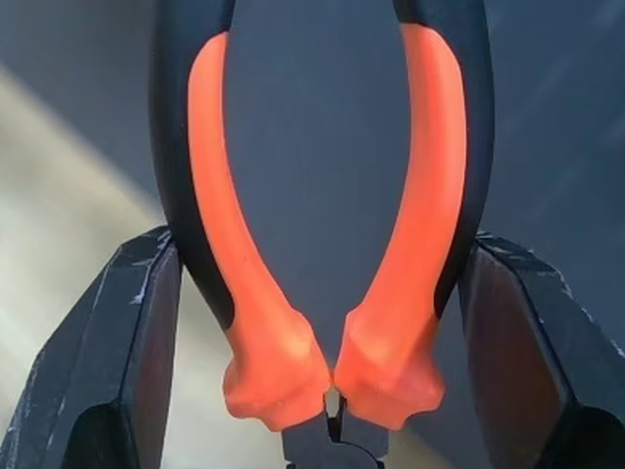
**Of the orange-and-black pliers near (431,166) and the spot at pixel (97,190), which sits deeper in the scene?**
the spot at pixel (97,190)

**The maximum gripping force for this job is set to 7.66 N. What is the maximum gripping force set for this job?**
The maximum gripping force is set to 7.66 N.

**Please estimate how far the spot at pixel (455,20) lies from the orange-and-black pliers near (431,166). Roughly is fine. Don't use digits.**
twenty-six millimetres

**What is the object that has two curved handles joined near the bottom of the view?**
A pair of pliers.

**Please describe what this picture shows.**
A hand tool with orange and black handles is positioned between two dark gripper fingers, above a surface that is partly dark and partly pale.

